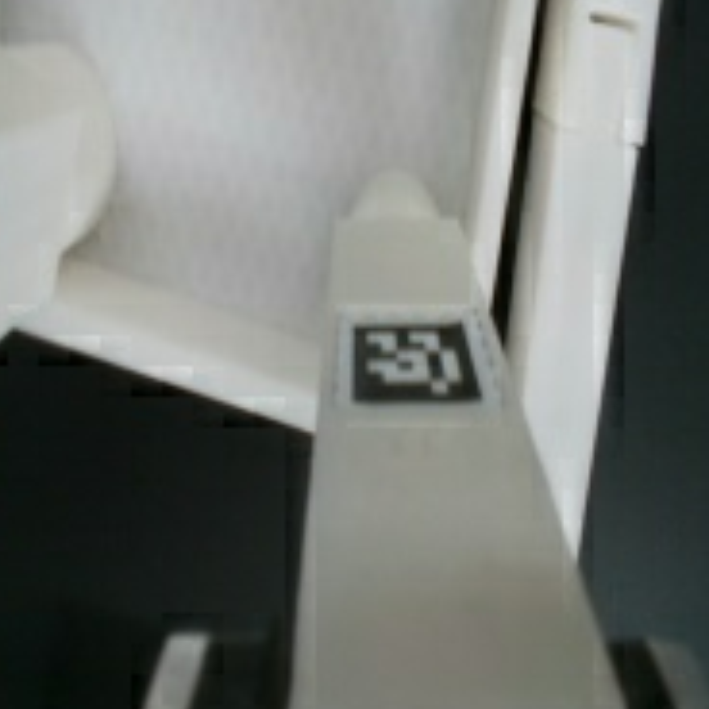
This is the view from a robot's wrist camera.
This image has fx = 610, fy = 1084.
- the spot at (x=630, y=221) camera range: 7.0 in.
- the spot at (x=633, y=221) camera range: 7.0 in.
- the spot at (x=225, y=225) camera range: 7.4 in.
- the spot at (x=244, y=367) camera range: 7.2 in.
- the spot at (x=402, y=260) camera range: 5.2 in.
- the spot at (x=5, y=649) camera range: 8.7 in.
